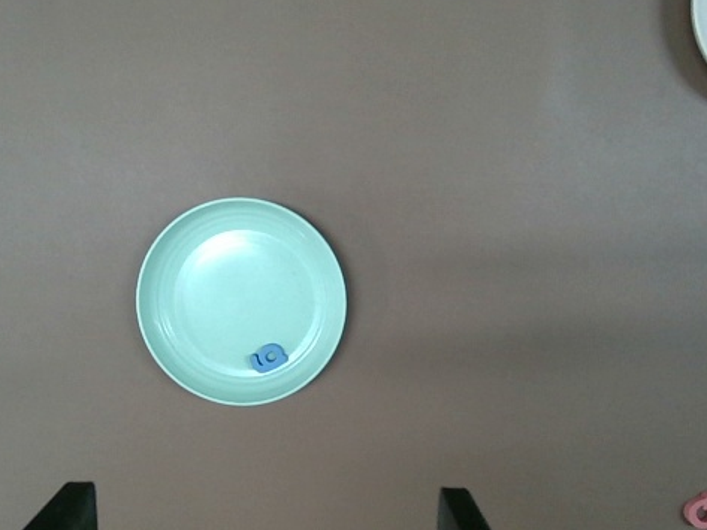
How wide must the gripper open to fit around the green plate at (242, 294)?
19.8 centimeters
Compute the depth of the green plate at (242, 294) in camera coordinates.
56.8 centimeters
